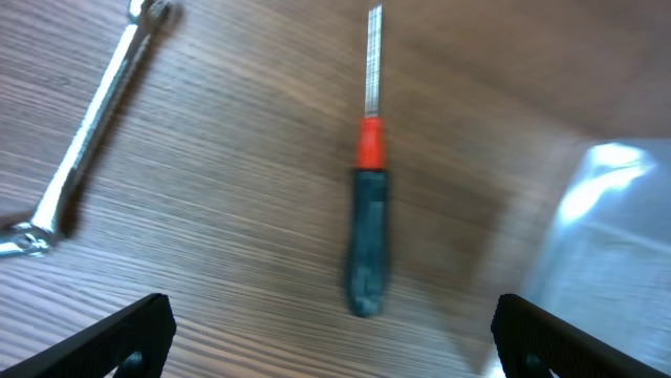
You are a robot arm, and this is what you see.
If you're looking at the silver shaft seen at column 373, row 54 in the image and want to look at the metal wrench seen at column 28, row 237 next, which way do you shift your gaze, left or right?
Answer: Left
Which way could the metal wrench seen at column 28, row 237 slide in the image and risk hitting the red-and-black screwdriver seen at column 367, row 268, right or left?
Answer: Right
